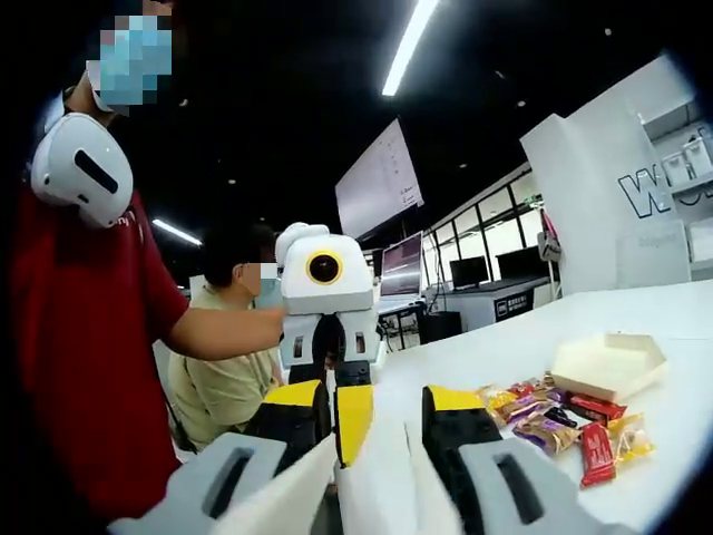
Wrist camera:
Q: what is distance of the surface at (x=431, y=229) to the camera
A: Roughly 221.7 in.
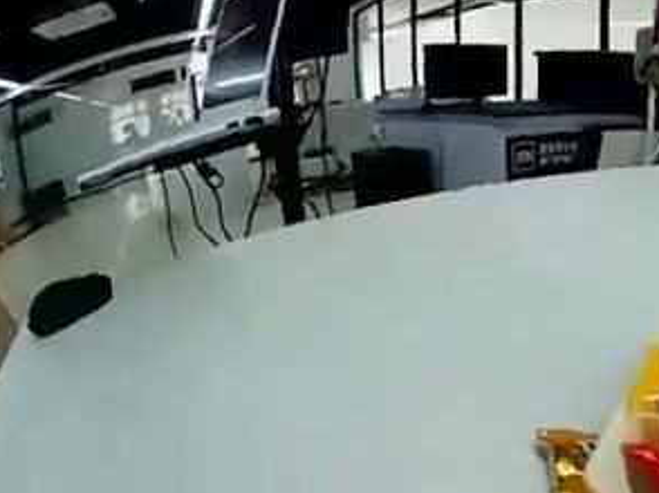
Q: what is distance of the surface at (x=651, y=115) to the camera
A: Roughly 79.1 in.
